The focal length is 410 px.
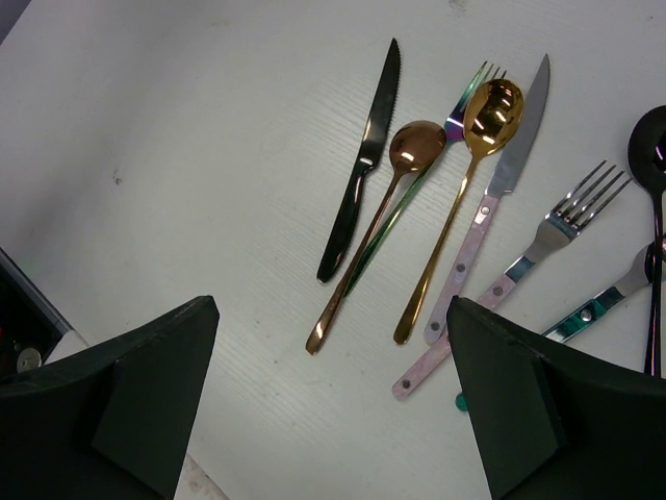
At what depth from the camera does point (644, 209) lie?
10.75 inches

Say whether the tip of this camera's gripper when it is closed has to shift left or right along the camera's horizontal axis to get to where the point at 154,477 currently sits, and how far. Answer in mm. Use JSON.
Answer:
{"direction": "left", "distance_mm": 43}

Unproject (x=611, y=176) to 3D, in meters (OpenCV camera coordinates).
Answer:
(0.197, -0.050, 0.283)

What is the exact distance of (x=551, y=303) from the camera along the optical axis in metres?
0.278

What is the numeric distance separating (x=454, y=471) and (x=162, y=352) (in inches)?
9.71

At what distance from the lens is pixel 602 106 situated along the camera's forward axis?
29.3 cm

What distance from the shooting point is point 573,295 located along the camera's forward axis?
0.275 m

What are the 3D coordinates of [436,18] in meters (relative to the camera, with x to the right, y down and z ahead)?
(0.091, -0.194, 0.343)

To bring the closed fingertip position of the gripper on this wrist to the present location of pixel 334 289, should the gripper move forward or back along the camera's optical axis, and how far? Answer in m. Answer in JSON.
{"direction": "forward", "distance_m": 0.174}

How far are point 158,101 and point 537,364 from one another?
430 mm

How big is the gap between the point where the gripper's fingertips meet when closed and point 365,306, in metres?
0.169

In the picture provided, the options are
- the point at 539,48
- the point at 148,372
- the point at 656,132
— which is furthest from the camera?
the point at 539,48

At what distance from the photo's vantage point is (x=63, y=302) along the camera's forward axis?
39.7 cm

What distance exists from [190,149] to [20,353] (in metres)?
0.259

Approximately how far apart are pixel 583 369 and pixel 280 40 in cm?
38.9

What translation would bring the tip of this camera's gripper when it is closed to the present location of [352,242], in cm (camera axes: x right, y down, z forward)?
(1.8, -2.6, 17.7)

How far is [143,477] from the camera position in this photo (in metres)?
0.093

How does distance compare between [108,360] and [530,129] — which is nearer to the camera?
[108,360]

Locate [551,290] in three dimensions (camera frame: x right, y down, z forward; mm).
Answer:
(152, 29, 280)

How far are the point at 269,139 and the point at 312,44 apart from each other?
9.7cm

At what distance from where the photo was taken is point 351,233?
1.063 ft

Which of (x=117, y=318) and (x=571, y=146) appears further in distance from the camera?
(x=117, y=318)

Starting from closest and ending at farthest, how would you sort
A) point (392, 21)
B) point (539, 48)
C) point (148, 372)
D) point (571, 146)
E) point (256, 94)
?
point (148, 372)
point (571, 146)
point (539, 48)
point (392, 21)
point (256, 94)

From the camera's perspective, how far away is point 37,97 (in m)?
0.466

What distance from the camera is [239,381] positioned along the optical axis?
1.085 feet

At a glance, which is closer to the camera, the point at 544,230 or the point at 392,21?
the point at 544,230

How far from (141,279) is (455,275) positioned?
27.7 centimetres
